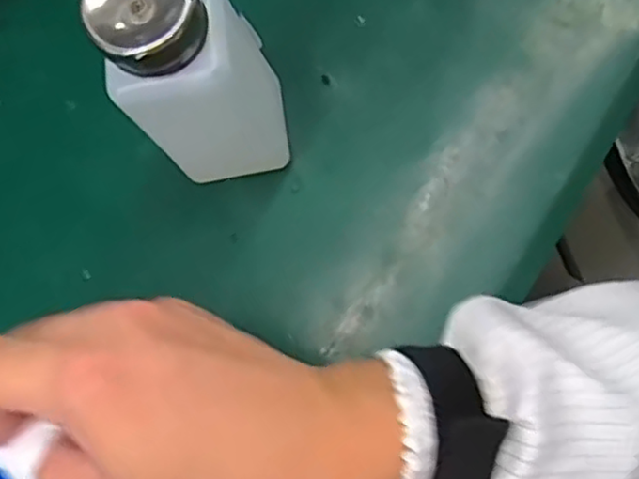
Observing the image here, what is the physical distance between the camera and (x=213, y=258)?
349 millimetres

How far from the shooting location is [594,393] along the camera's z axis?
22.5cm

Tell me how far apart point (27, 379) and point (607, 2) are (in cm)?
32.1

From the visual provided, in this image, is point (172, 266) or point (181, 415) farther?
point (172, 266)

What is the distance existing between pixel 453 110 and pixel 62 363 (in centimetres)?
22.6

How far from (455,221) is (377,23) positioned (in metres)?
0.118

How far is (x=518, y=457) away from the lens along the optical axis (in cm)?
22.4

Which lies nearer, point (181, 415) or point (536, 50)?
point (181, 415)

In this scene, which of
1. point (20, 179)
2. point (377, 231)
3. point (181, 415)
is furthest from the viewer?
point (20, 179)

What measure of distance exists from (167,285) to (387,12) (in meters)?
0.185

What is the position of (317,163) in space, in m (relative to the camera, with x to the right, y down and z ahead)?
(-0.001, -0.040, 0.351)

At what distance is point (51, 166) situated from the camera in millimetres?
378

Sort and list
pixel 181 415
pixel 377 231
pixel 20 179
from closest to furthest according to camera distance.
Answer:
pixel 181 415 < pixel 377 231 < pixel 20 179

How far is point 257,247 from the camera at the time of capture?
1.138 ft

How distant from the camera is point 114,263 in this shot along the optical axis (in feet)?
1.172

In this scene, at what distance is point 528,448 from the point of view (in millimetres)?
222

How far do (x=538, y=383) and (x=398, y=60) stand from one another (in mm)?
199

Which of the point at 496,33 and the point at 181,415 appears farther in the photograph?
the point at 496,33

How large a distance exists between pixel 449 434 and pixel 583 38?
0.232 meters

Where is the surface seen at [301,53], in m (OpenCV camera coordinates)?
(-0.010, -0.102, 0.363)

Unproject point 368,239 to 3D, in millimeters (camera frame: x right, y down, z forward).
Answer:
(26, 0, 342)

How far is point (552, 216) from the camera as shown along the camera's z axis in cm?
32.4

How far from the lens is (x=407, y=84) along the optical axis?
13.89 inches
